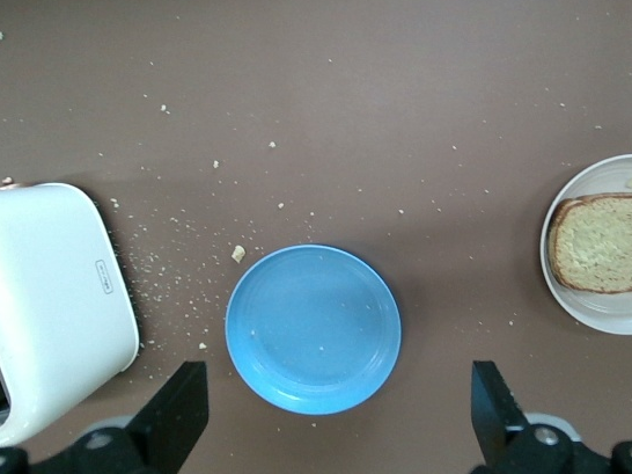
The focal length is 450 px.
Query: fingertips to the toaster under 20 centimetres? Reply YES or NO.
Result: NO
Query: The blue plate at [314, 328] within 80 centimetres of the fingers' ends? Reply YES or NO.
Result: YES
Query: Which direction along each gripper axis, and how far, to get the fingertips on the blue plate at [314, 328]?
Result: 5.4 centimetres left; 11.6 centimetres down; 34.6 centimetres forward
